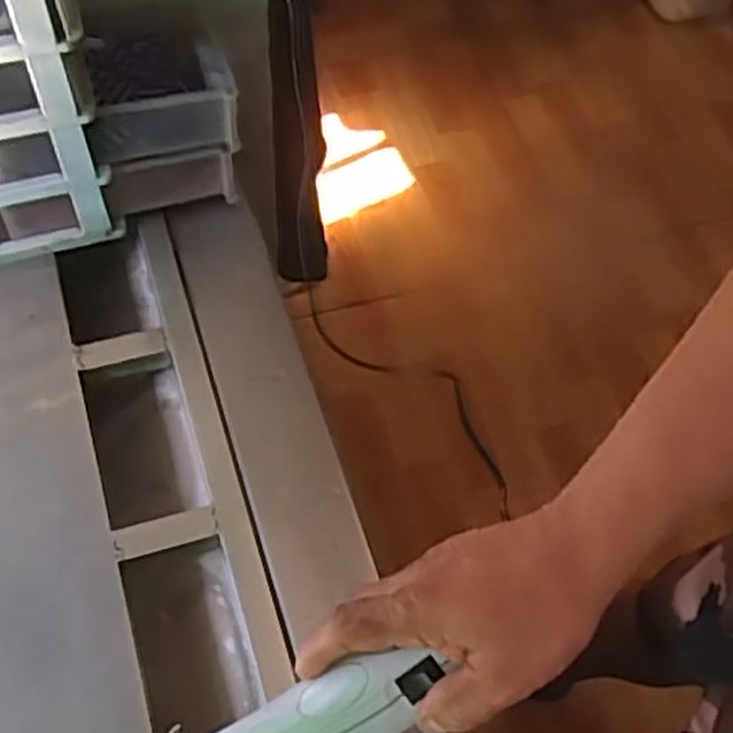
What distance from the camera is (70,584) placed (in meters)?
0.630

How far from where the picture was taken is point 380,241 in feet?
5.469

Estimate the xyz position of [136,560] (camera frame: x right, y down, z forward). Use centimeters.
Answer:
(-17.5, 14.9, 63.0)

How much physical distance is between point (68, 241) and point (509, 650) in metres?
0.585

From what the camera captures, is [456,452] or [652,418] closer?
[652,418]

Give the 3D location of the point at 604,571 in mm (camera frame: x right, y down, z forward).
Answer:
(99, 87, 354)

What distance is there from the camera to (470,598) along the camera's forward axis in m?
0.364

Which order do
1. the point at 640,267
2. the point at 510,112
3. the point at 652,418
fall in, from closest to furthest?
the point at 652,418 → the point at 640,267 → the point at 510,112

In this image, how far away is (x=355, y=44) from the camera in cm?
192.9

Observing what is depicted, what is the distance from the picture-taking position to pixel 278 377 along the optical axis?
731mm

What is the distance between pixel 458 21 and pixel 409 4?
116mm

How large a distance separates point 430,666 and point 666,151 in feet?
5.587

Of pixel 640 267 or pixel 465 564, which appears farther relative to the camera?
pixel 640 267

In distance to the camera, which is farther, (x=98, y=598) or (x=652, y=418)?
(x=98, y=598)

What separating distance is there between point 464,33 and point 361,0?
0.778 feet

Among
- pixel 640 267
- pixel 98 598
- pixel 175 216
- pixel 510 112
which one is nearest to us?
pixel 98 598

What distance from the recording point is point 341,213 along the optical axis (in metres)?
1.713

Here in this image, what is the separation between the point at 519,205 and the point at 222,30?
1018mm

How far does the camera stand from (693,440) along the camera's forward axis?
347 mm

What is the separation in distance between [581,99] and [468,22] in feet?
1.033

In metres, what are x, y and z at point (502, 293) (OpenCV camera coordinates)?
(0.250, -0.126, 1.639)

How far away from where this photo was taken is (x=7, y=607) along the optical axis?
61.2cm

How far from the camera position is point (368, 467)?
1.437 metres
